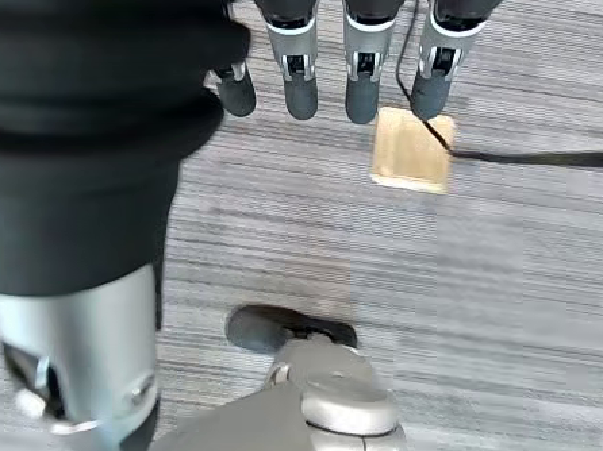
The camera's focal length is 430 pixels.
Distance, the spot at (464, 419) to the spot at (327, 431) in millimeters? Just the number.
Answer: 394
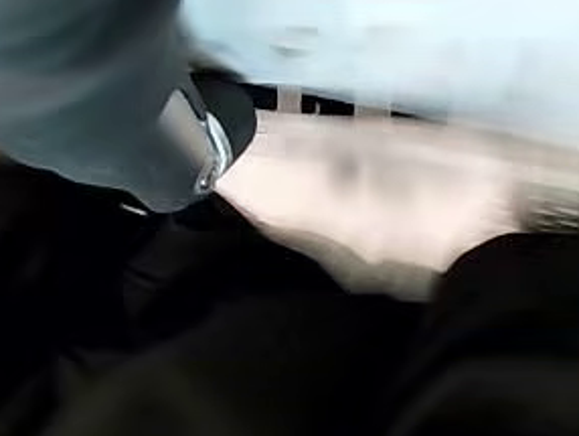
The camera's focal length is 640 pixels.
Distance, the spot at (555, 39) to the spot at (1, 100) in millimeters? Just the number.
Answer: 61
